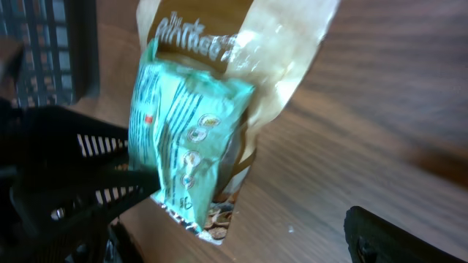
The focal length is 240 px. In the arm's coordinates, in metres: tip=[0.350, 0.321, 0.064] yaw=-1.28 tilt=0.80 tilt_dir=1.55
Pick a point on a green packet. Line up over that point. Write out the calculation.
Green packet: at (189, 106)
Spot straight below the gripper: (314, 170)
Gap right in the picture ≈ -0.050 m
Gap up in the picture ≈ 0.039 m
Picture right, in the arm's axes = (cos(yaw), sin(yaw)) = (cos(-1.28), sin(-1.28)) = (0.287, -0.958)
Picture up, in the arm's axes = (-sin(yaw), cos(yaw)) = (0.958, 0.287)
Move = gap right × picture right + gap up × picture up = -0.050 × (0.287, -0.958) + 0.039 × (0.958, 0.287) = (0.023, 0.059) m
New position = tip + move = (0.350, 0.321) + (0.023, 0.059) = (0.373, 0.380) m
Length of the move = √(0.023² + 0.059²) = 0.063 m
Lined up before moving (within 0.02 m)? 0.063 ≥ 0.02, so no
